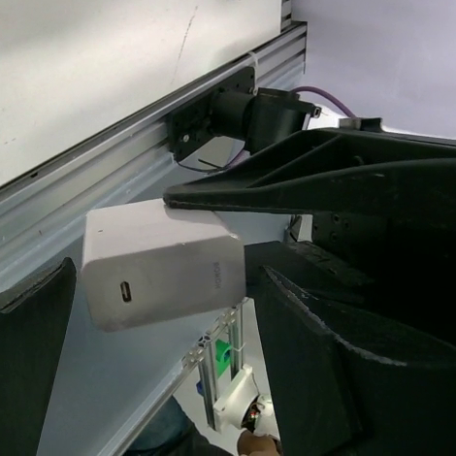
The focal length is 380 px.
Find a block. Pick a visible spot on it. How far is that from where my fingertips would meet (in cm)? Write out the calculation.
Where the fingertips would meet: pixel (163, 270), depth ≈ 14.9 cm
Block: pixel (161, 272), depth ≈ 12.7 cm
Ahead = object depth - fingertip depth = 12.7 - 14.9 = -2.2 cm
Right of the fingertips ≈ 0.0 cm
Down from the fingertips ≈ -0.2 cm
Straight-line distance = √(ahead² + right² + down²) = √((-2.2)² + 0.0² + (-0.2)²) = 2.2 cm
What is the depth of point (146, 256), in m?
0.124
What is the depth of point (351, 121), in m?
0.168
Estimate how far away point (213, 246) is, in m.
0.128
